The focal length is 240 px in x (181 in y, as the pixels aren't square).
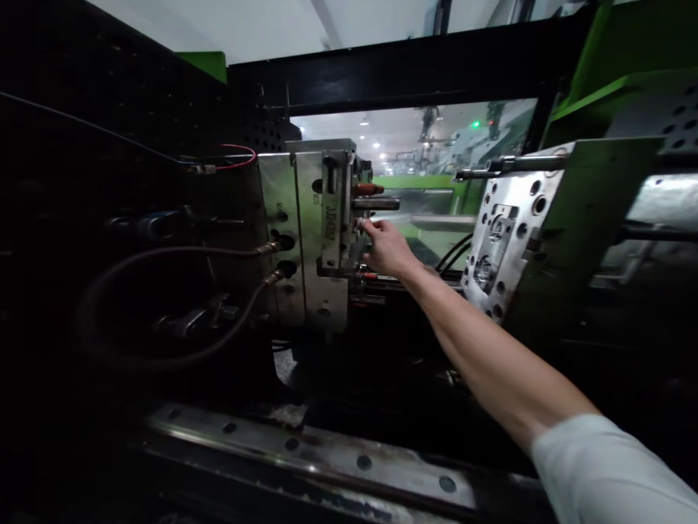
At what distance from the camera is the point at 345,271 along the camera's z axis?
1.245 ft

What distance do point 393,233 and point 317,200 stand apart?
133 mm

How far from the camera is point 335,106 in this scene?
0.913 meters

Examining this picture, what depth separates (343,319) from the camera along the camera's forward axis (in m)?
0.390

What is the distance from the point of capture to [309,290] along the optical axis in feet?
1.250

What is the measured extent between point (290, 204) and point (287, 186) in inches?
1.15

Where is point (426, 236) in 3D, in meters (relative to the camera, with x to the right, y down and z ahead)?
(0.489, -0.215, 1.594)

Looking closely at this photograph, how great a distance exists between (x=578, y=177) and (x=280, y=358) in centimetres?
206.6

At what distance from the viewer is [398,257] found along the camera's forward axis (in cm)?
33.9

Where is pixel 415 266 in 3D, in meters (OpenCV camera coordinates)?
(0.088, 0.008, 0.333)

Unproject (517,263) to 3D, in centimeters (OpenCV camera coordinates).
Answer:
(21.0, 0.3, 32.2)

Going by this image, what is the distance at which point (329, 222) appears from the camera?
12.09 inches

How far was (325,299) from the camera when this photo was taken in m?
0.383

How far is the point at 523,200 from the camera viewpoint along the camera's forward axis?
12.75 inches

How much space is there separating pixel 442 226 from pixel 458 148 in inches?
99.19

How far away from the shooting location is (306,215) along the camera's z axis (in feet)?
1.053
